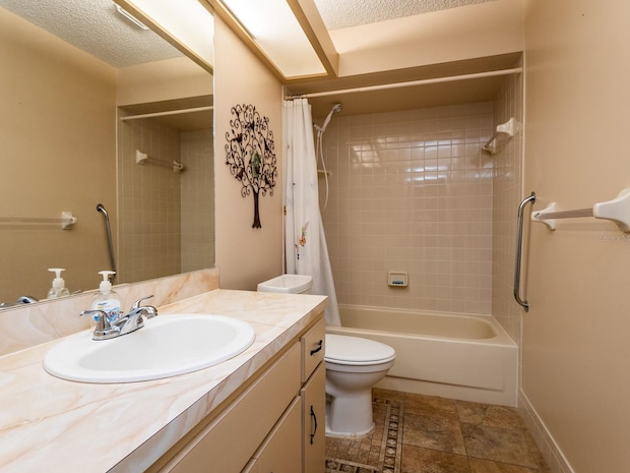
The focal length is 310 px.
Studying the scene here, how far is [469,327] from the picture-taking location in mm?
2489

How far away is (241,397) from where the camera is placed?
25.8 inches

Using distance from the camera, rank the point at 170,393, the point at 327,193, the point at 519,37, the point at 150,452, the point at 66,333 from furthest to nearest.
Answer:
the point at 327,193, the point at 519,37, the point at 66,333, the point at 170,393, the point at 150,452

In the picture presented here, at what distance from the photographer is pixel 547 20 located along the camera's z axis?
1504 millimetres

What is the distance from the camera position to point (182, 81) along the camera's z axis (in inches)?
50.4

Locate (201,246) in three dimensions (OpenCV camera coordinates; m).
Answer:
(-0.51, 0.05, 1.40)

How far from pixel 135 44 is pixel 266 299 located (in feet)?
3.29

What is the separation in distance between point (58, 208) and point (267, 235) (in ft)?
4.23

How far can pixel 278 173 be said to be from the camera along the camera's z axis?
218 centimetres

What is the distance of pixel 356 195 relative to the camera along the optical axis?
290 centimetres

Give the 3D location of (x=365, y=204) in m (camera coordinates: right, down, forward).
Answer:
(0.47, -0.29, 2.88)

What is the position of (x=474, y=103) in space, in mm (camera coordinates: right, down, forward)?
(1309, -1095, 2572)

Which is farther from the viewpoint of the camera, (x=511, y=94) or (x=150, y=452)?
(x=511, y=94)

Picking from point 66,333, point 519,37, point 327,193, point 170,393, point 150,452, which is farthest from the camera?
point 327,193

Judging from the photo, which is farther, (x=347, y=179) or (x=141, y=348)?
(x=347, y=179)

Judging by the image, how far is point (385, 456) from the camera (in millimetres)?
1471

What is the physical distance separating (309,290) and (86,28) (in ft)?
4.86

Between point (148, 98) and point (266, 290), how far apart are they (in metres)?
0.99

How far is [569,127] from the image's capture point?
1.28m

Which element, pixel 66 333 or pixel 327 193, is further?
pixel 327 193

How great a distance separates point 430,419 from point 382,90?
2.16 meters

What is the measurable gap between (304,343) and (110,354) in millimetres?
541

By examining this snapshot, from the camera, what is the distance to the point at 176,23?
126 centimetres
